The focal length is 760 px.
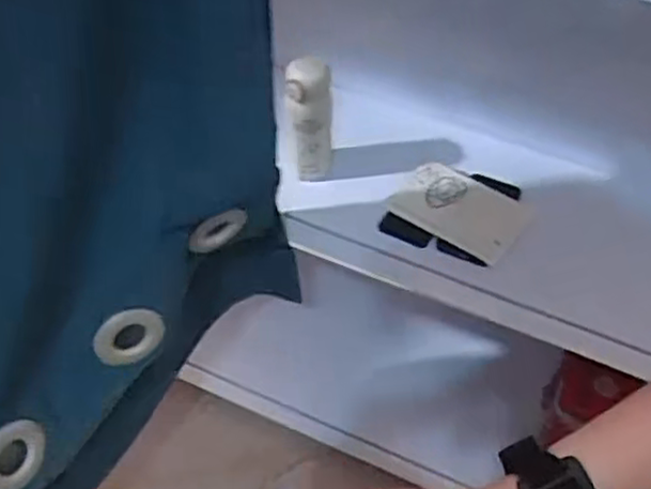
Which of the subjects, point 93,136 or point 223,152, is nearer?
point 93,136

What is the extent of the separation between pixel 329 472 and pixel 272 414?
0.15 metres

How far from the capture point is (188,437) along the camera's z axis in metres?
1.43

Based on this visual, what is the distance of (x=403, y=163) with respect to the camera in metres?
1.14

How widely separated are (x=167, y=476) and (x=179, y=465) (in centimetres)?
2.9

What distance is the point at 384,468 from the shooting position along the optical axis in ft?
4.37

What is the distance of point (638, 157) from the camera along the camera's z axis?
106.1 centimetres

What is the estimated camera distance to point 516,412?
134.9 cm

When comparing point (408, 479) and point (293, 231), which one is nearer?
point (293, 231)

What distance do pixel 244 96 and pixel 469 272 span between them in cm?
40.3

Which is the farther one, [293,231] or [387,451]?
[387,451]

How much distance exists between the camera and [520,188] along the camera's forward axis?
1.09 meters

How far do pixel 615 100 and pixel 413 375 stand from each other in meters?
0.63

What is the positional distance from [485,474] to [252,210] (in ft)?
2.21

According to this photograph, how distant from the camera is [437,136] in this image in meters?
1.19

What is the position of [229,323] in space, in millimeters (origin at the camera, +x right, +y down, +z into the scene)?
(-174, 143, 1381)

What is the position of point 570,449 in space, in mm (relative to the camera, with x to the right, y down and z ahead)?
(131, 109, 410)

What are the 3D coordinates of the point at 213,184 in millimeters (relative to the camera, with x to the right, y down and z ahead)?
(-133, -71, 903)

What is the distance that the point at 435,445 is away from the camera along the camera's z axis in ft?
4.37

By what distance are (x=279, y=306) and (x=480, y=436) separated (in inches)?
16.49

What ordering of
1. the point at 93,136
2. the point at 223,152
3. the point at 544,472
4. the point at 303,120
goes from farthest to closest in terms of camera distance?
the point at 303,120 > the point at 223,152 > the point at 93,136 > the point at 544,472

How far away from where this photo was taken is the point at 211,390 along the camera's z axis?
4.678 ft

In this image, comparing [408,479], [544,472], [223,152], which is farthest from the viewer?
[408,479]
